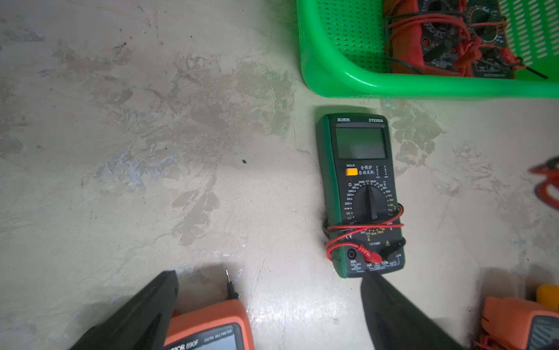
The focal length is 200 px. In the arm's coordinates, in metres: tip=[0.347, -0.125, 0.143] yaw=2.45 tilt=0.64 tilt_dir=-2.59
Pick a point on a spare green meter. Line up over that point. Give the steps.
Spare green meter: at (362, 193)
Where the gripper would land: (246, 235)
Error right in the image ≈ 0.123 m
Error up in the image ≈ 0.042 m
Image right, in the arm's axes = (cos(yaw), sin(yaw)) = (cos(2.45), sin(2.45)) = (-0.770, 0.638)
Image up, in the arm's axes = (-sin(yaw), cos(yaw)) = (-0.638, -0.770)
Move = error right × image right + error up × image up = 0.123 × (-0.770, 0.638) + 0.042 × (-0.638, -0.770) = (-0.122, 0.046) m
New position = tip + move = (0.347, -0.125) + (-0.122, 0.046) = (0.225, -0.079) m
Distance to move = √((-0.122)² + 0.046²) = 0.130 m
Lined up before moving (within 0.02 m)? 0.130 ≥ 0.02, so no
